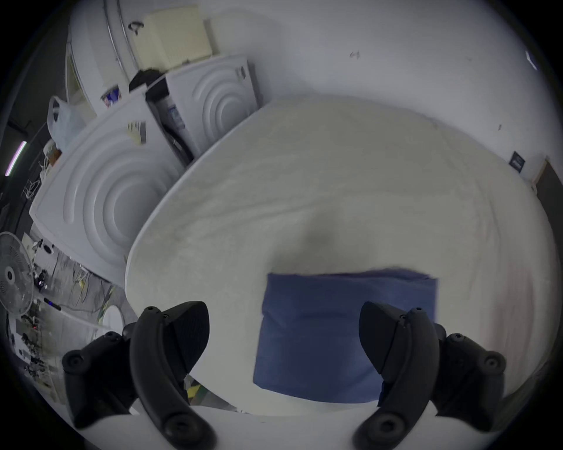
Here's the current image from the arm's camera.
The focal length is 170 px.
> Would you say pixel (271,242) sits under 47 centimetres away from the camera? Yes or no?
Yes.
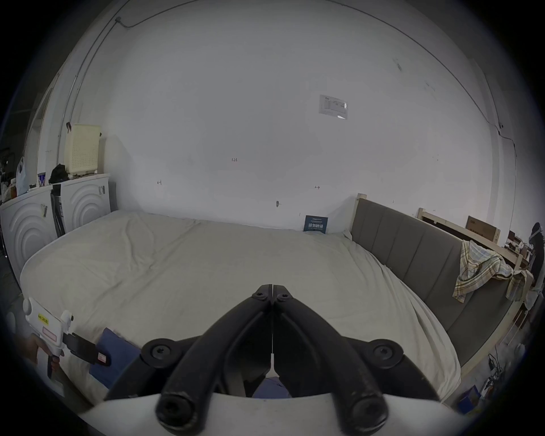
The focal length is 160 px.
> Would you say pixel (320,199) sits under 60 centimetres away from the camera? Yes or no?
No.
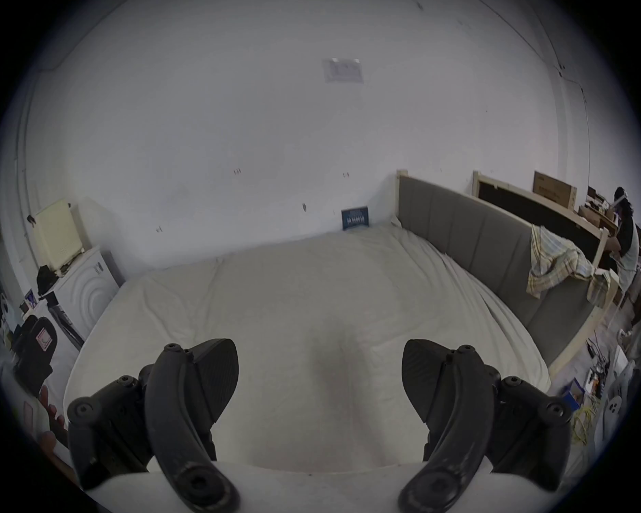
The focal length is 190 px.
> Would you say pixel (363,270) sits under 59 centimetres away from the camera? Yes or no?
No.
